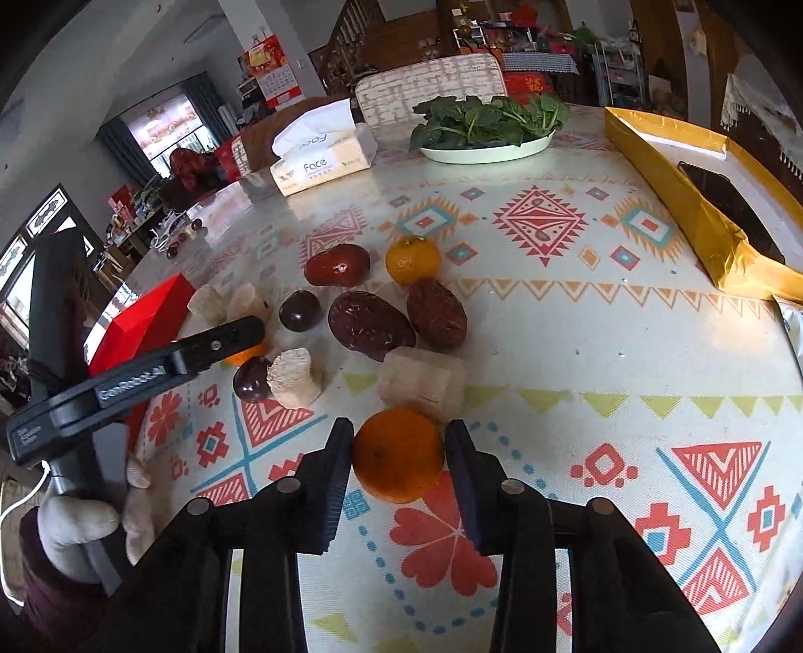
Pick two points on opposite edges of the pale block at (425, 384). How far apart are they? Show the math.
Actual span ≈ 3.7 cm
Edges: (378, 373), (464, 393)
Apparent span = sqrt((464 - 378)^2 + (393 - 373)^2) = 88 px
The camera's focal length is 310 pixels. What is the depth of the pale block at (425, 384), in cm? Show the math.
Distance from the camera = focal length * actual span / apparent span = 310 * 3.7 / 88 = 13.0 cm
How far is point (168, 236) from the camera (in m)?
0.68
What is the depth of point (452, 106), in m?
0.27
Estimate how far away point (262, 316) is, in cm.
22.2
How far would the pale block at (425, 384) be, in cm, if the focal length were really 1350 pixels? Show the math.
Distance from the camera = focal length * actual span / apparent span = 1350 * 3.7 / 88 = 56.8 cm
